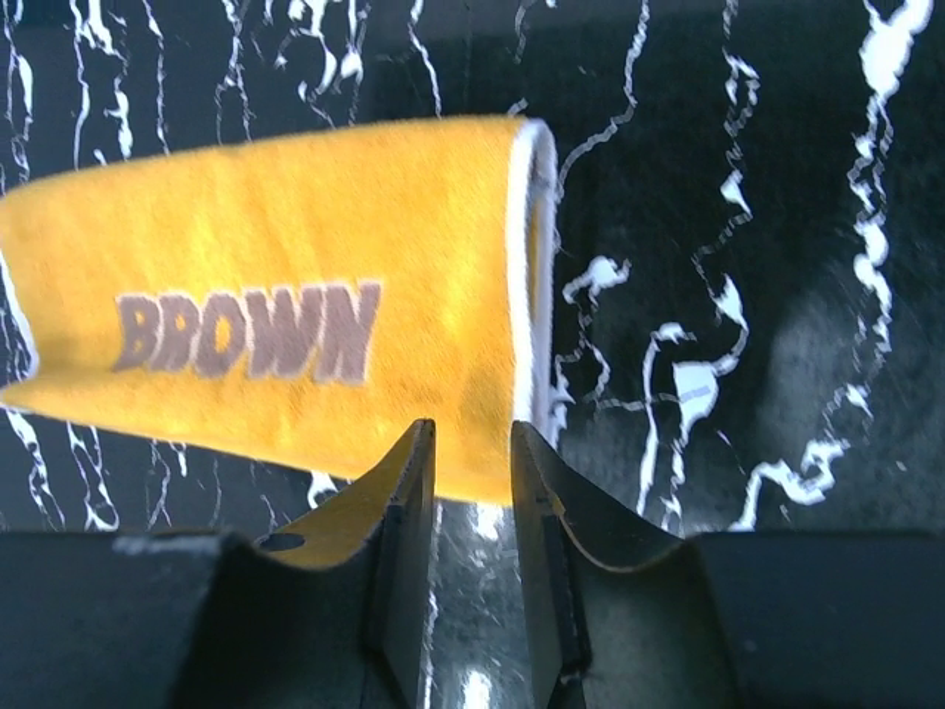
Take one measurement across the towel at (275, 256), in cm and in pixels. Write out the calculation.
Real size ≈ 11.7 cm
Endpoints: (270, 460), (279, 138)
Apparent size = √((279 - 270)² + (460 - 138)²) = 322 px
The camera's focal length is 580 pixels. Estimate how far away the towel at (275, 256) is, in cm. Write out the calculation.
Depth = focal length · real size / apparent size = 580 · 11.7 / 322 = 21.1 cm
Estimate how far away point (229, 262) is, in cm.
22.3
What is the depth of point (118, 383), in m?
0.245
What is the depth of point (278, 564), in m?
0.041
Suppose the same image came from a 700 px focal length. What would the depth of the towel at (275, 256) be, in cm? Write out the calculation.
Depth = focal length · real size / apparent size = 700 · 11.7 / 322 = 25.4 cm
